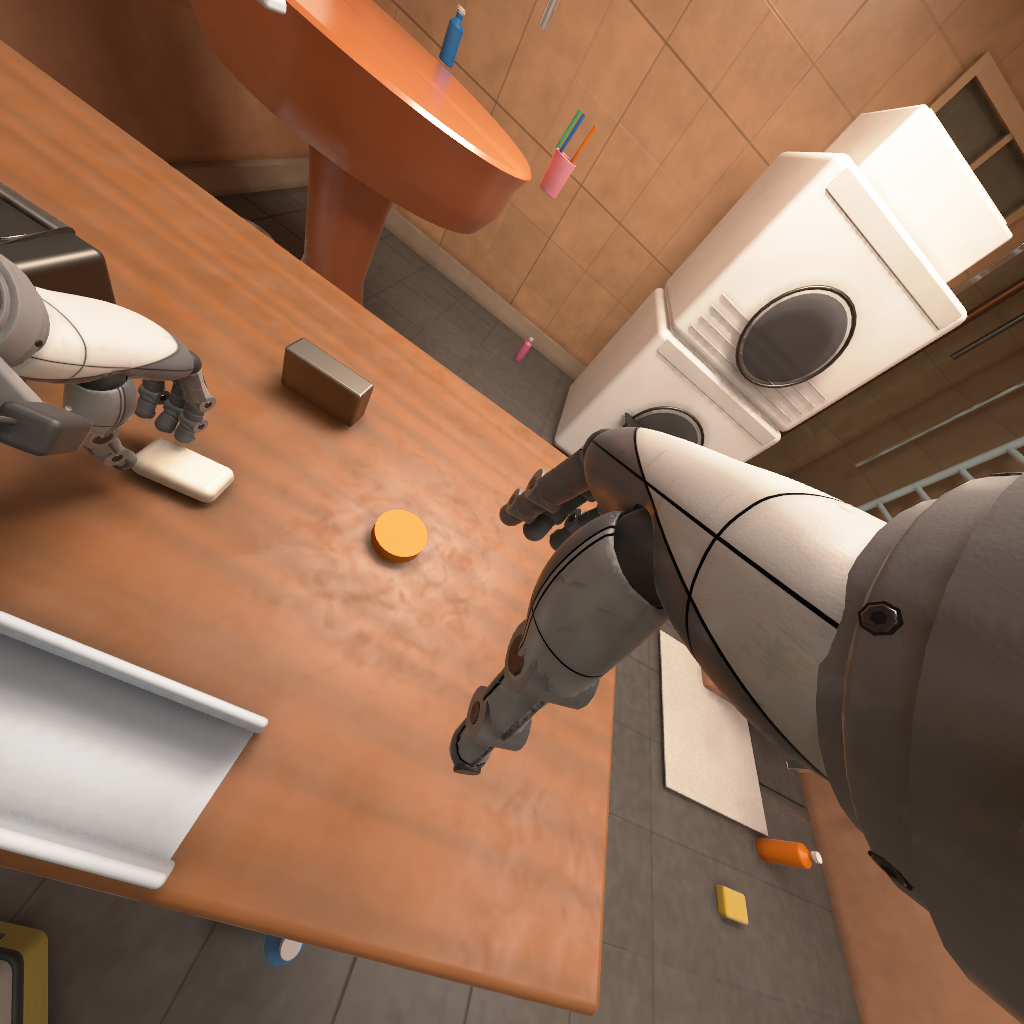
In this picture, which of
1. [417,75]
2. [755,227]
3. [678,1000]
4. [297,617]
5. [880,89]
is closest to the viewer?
[297,617]

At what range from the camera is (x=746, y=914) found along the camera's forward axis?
1.30 meters

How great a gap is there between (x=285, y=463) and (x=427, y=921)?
450 mm

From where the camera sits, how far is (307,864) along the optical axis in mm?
273

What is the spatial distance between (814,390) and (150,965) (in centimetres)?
266.5

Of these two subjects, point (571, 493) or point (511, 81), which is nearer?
point (571, 493)

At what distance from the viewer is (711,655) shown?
0.203 ft

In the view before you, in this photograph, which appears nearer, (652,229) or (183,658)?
(183,658)

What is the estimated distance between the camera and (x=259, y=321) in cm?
50.3

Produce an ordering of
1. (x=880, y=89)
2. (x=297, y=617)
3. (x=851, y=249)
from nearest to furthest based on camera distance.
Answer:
(x=297, y=617)
(x=851, y=249)
(x=880, y=89)

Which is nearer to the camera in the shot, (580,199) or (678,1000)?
(678,1000)

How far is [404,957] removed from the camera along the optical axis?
276 millimetres

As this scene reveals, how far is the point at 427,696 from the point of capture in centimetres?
37.7

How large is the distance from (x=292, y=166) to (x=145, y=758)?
9.580ft

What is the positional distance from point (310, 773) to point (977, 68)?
10.528 feet

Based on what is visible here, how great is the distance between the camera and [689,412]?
73.82 inches

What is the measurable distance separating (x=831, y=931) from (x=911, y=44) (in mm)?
3761

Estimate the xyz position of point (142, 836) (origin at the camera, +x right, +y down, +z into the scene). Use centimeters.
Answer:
(-24.4, 21.4, 24.0)

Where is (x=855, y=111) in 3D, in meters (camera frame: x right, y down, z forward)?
(1.610, -1.877, 1.704)

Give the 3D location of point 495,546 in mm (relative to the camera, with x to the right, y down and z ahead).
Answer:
(-24, 50, 528)

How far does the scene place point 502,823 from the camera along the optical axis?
356mm

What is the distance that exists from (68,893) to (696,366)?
2396mm

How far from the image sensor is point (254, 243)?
0.57 metres
